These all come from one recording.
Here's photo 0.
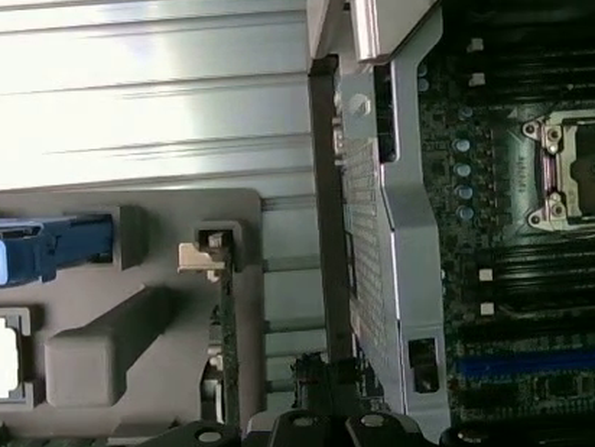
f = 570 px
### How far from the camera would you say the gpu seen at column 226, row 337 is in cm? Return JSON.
{"estimate_cm": 29.6}

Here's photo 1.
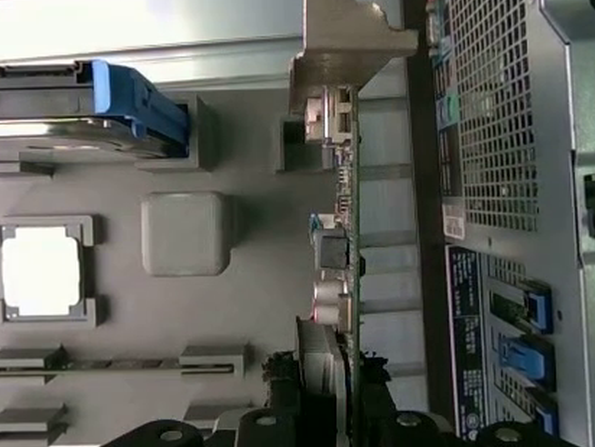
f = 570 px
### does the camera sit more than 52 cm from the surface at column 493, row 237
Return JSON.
{"estimate": false}

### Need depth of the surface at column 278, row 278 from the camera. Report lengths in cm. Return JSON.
{"estimate_cm": 33.5}

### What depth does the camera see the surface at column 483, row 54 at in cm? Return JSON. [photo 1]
{"estimate_cm": 23.9}

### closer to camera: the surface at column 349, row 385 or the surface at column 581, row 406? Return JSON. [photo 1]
{"estimate": "surface at column 349, row 385"}

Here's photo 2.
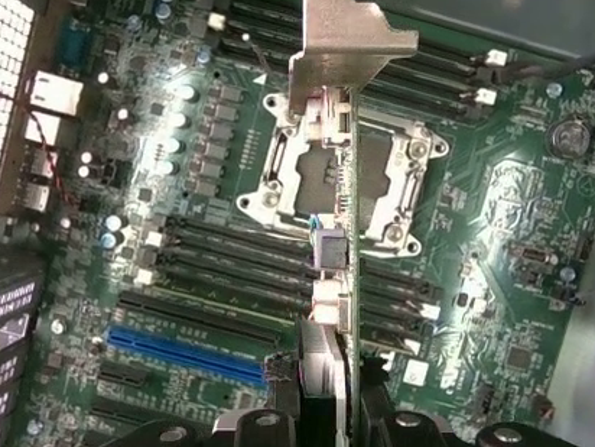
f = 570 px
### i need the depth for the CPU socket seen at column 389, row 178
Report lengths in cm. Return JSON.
{"estimate_cm": 30.5}

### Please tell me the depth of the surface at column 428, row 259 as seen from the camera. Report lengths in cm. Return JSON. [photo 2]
{"estimate_cm": 31.2}

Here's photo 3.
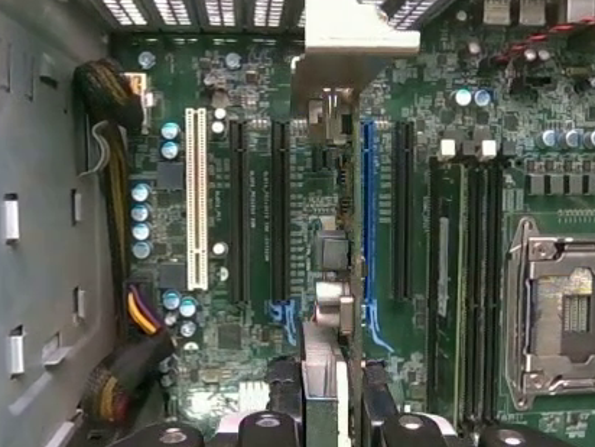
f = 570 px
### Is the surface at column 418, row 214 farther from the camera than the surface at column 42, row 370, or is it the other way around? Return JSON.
{"estimate": "surface at column 418, row 214"}

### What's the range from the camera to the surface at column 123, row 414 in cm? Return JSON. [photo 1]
{"estimate_cm": 33.7}

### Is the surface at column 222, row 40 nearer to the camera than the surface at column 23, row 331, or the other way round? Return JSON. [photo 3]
{"estimate": "surface at column 23, row 331"}

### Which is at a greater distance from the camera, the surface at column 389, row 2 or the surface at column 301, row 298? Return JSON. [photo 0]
{"estimate": "surface at column 301, row 298"}

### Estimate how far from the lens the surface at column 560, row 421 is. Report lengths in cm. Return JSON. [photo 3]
{"estimate_cm": 30.6}

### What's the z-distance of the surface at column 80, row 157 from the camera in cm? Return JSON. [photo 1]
{"estimate_cm": 27.2}

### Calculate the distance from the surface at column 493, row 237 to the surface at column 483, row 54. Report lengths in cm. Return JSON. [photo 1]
{"estimate_cm": 7.8}

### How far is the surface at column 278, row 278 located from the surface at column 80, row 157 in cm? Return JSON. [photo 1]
{"estimate_cm": 12.9}

